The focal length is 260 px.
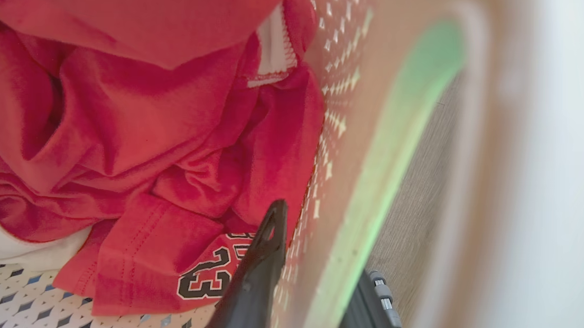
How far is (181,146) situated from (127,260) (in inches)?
2.32

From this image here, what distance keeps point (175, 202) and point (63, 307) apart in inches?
2.72

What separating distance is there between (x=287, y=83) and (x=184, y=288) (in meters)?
0.12

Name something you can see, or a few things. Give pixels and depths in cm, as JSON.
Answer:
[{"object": "red jersey", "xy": [134, 149], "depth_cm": 11.5}]

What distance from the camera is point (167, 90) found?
0.338 ft

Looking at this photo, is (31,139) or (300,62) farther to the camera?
(300,62)

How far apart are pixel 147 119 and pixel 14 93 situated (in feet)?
0.14

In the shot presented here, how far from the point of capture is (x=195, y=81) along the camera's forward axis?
0.10 metres

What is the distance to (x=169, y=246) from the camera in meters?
0.13

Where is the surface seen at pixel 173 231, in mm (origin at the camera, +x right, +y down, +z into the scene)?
(-60, 34, 131)

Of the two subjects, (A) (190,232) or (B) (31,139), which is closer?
(B) (31,139)

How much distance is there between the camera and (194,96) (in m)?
0.11

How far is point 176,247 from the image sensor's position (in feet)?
0.42

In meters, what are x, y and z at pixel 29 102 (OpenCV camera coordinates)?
(-0.093, -0.022, 0.090)

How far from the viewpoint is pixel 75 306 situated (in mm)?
121

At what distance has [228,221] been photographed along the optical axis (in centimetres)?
14.6

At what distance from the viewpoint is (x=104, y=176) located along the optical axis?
4.71 inches
